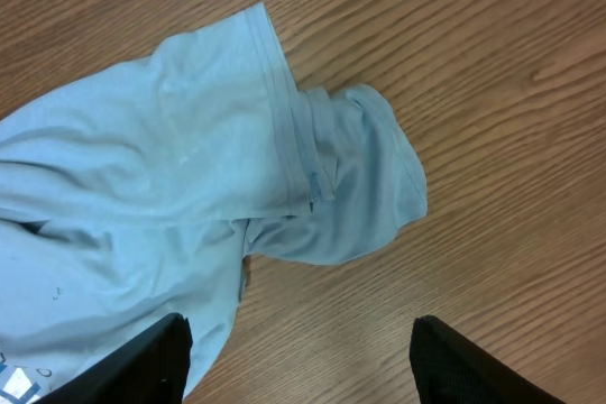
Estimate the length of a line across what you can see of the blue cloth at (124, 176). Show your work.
Actual span ≈ 25.0 cm
Edges: (73, 83), (220, 351)
Span in the image = √((220 − 73)² + (351 − 83)²) = 306 px
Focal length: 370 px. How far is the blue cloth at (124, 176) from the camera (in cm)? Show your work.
Distance = focal length × actual span / span in the image = 370 × 25.0 / 306 = 30.2 cm
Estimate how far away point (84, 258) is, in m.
0.305
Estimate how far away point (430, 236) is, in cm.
31.2
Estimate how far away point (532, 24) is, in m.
0.282
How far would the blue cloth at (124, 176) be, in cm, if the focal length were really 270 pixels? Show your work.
Distance = focal length × actual span / span in the image = 270 × 25.0 / 306 = 22.1 cm
